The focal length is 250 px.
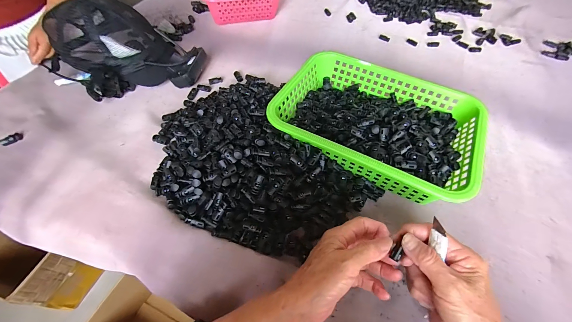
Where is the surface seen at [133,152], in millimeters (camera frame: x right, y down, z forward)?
(-244, -13, 406)

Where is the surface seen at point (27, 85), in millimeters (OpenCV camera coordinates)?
(-498, -145, 488)

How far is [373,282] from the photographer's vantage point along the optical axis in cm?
27.8

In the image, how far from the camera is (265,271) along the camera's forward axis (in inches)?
12.18

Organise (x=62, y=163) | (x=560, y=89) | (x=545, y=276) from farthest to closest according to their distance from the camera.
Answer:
(x=560, y=89)
(x=62, y=163)
(x=545, y=276)

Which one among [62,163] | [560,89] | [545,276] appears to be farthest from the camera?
[560,89]

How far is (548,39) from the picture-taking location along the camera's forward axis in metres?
0.712

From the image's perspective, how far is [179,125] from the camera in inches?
16.86

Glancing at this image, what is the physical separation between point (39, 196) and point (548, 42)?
3.907 ft

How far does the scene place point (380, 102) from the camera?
452 millimetres

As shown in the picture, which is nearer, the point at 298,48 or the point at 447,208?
the point at 447,208

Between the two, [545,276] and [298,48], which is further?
[298,48]

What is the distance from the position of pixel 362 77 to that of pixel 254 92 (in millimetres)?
202

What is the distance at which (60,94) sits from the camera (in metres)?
0.495

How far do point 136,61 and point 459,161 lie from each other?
573 millimetres

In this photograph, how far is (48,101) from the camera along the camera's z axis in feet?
1.567

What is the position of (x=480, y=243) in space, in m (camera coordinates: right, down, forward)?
(0.264, 0.112, 0.345)

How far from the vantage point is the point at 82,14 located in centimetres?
43.6

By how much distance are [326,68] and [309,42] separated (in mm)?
213

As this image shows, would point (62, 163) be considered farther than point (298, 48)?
No

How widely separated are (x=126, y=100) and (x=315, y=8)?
587mm

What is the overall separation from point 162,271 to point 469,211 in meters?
0.432

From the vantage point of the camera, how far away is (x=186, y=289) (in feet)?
0.998
